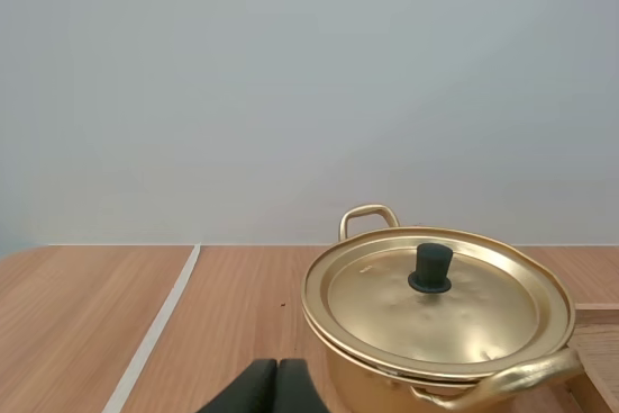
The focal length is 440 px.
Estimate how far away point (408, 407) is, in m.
0.245
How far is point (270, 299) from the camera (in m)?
0.405
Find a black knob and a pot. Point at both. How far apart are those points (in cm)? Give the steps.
Black knob: pixel (433, 267), depth ≈ 26.9 cm
Pot: pixel (408, 406), depth ≈ 24.5 cm
Difference in the image plane ≈ 8.1 cm
Depth difference = 26.9 - 24.5 = 2.4 cm
Distance = √(difference in the image plane² + depth difference²) = √(8.1² + 2.4²) = 8.4 cm
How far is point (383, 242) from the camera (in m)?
0.342
